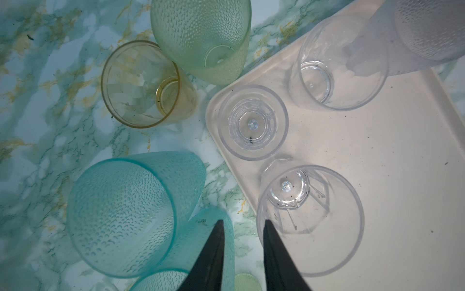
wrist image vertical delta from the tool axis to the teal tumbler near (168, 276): 4 centimetres down
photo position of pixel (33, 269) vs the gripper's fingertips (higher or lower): lower
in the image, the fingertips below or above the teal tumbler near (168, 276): above
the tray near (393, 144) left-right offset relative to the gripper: 20 centimetres right
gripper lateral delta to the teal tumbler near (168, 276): 5 centimetres left
